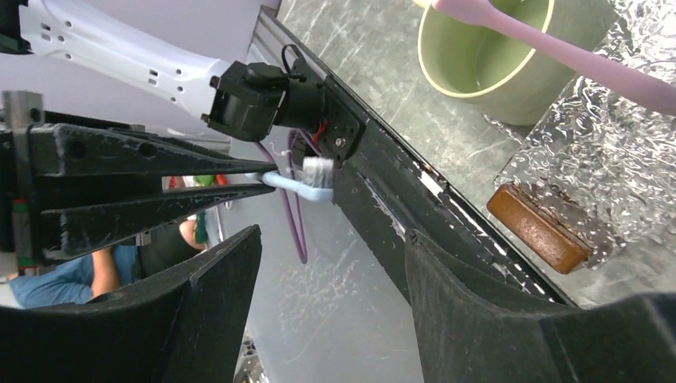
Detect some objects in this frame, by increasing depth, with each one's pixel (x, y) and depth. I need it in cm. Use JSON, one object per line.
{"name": "pink plastic spoon", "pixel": [649, 92], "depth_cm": 16.2}
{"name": "crinkled silver foil", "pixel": [603, 163], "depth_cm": 18.0}
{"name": "brown rectangular block", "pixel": [561, 249], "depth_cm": 18.4}

